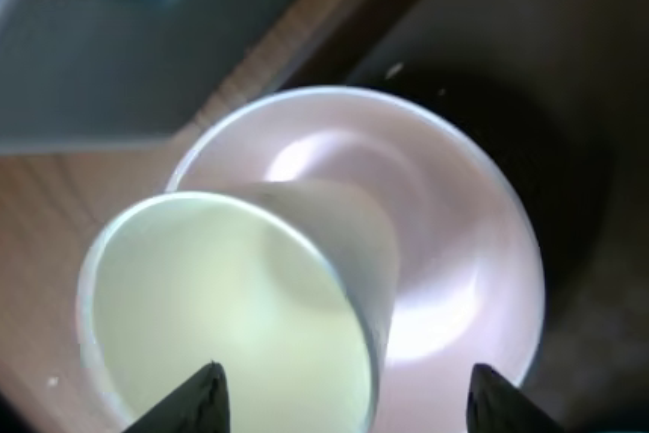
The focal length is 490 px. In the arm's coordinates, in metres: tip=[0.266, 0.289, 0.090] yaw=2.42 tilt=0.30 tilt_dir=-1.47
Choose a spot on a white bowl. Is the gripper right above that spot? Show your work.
White bowl: at (453, 289)
Going straight down, the gripper lands at: (395, 274)
Offset right in the picture ≈ 0.020 m
Offset up in the picture ≈ -0.003 m
Picture right, in the arm's axes = (cos(yaw), sin(yaw)) = (cos(2.42), sin(2.42)) = (-0.751, 0.661)
Picture up, in the arm's axes = (-sin(yaw), cos(yaw)) = (-0.661, -0.751)
Move = offset right × picture right + offset up × picture up = 0.020 × (-0.751, 0.661) + (-0.003) × (-0.661, -0.751) = (-0.013, 0.015) m
Goal = tip + move = (0.266, 0.289) + (-0.013, 0.015) = (0.253, 0.304) m
Length of the move = √((-0.013)² + 0.015²) = 0.01985 m
Lined up (within 0.02 m)? 0.01985 < 0.02, so yes
